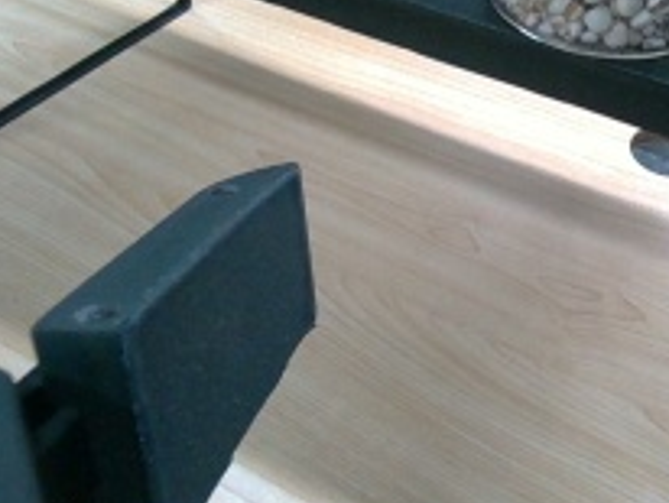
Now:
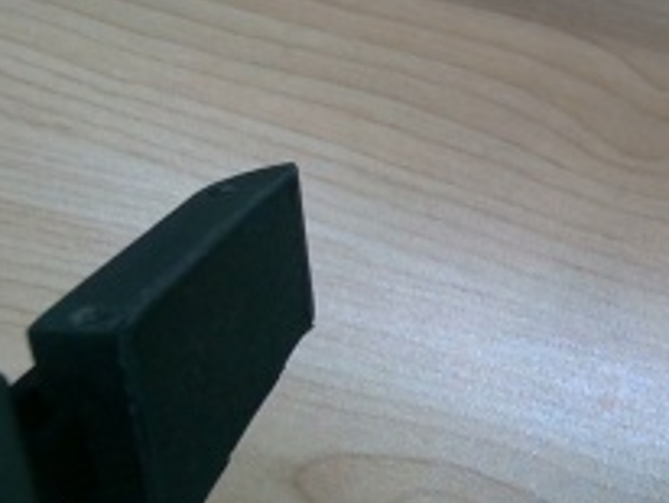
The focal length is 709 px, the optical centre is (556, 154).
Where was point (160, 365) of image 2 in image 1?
on the gripper
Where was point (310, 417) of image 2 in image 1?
out of view
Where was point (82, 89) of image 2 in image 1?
out of view
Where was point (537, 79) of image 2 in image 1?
out of view
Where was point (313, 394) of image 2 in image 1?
out of view
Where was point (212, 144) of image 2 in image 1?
out of view
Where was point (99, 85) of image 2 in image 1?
out of view
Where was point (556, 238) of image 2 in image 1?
out of view
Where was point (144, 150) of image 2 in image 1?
out of view
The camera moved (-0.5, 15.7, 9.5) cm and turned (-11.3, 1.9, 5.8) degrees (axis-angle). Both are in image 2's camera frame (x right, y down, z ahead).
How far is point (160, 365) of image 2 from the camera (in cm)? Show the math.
Match in image 1: it moves with the camera, so can't triangulate
Depth ≈ 6.3 cm
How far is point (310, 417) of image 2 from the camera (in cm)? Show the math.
Match in image 1: out of view, so can't triangulate
Depth ≈ 14.1 cm
